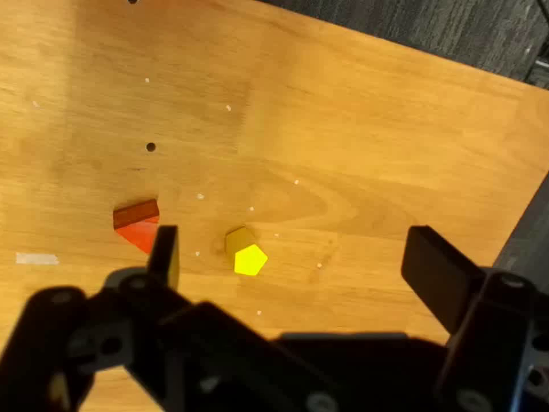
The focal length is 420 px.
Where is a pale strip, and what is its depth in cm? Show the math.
Location: (36, 258)
Edges: (16, 258), (57, 260)
Span in pixels = sqrt((57 - 16)^2 + (260 - 258)^2) = 41 px
True span: about 4.2 cm
Depth = focal length * true span / span in pixels = 420 * 4.2 / 41 = 43.0 cm
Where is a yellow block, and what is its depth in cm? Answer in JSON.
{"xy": [246, 252], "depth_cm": 47.5}
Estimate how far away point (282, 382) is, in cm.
7.1
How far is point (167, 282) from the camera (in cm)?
12.3
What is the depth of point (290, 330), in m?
0.581
